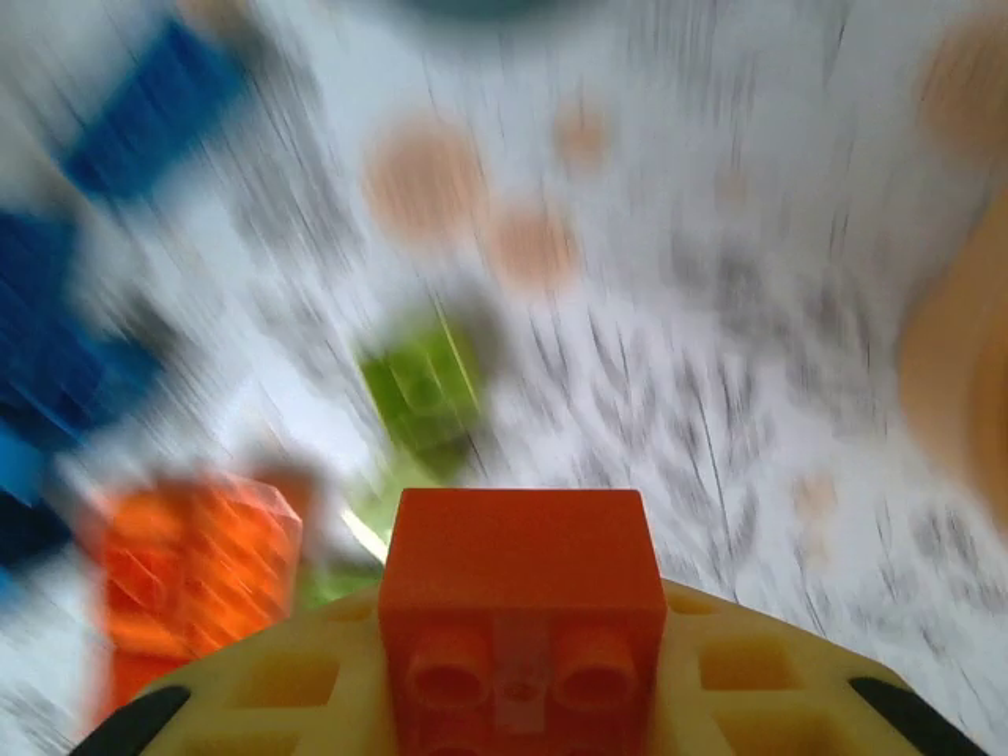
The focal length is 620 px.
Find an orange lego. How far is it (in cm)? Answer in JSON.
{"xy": [523, 615], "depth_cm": 6.8}
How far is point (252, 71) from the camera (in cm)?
21.0
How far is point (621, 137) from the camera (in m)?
0.19
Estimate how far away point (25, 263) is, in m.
0.21
